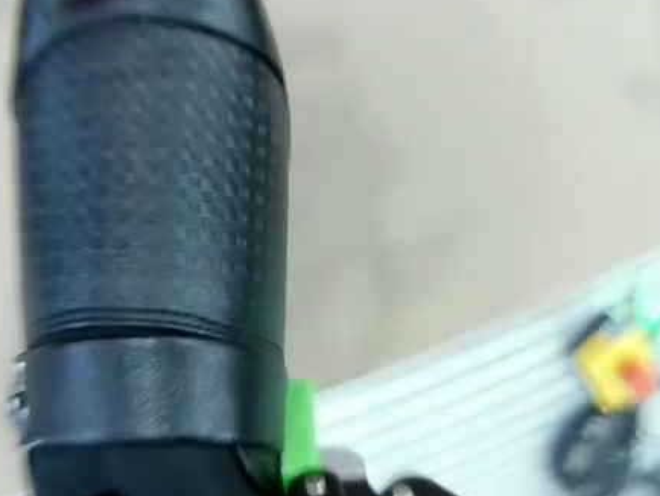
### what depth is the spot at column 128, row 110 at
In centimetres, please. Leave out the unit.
10.3

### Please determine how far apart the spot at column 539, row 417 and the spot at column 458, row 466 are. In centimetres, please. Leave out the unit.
11.2

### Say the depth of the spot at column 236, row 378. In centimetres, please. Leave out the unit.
10.5

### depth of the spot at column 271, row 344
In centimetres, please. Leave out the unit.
11.7

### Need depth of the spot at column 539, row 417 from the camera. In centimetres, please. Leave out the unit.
60.7

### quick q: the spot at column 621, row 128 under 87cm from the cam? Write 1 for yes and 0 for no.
1

